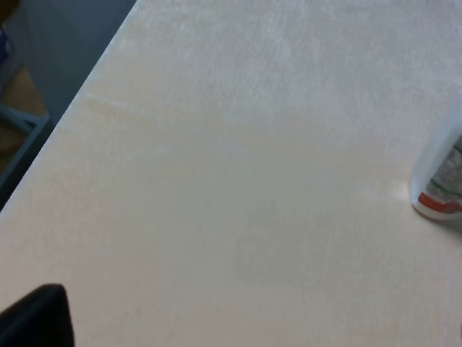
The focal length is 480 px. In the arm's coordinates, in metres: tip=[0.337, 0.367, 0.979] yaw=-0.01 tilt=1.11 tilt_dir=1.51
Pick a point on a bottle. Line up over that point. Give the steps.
Bottle: pixel (460, 159)
Going straight down, the gripper lands: below the image
Offset right in the image: about 0.169 m
Offset up in the image: about 0.197 m
Image right, in the arm's axes = (cos(yaw), sin(yaw)) = (cos(-0.01), sin(-0.01)) = (1.000, -0.010)
Image up, in the arm's axes = (-sin(yaw), cos(yaw)) = (0.010, 1.000)
Move = offset right * image right + offset up * image up = 0.169 * (1.000, -0.010) + 0.197 * (0.010, 1.000) = (0.171, 0.195) m
Target = tip + move = (0.337, 0.367) + (0.171, 0.195) = (0.508, 0.562) m
Distance to move = sqrt(0.171^2 + 0.195^2) = 0.259 m
Already lined up (within 0.02 m)? 0.259 >= 0.02, so no
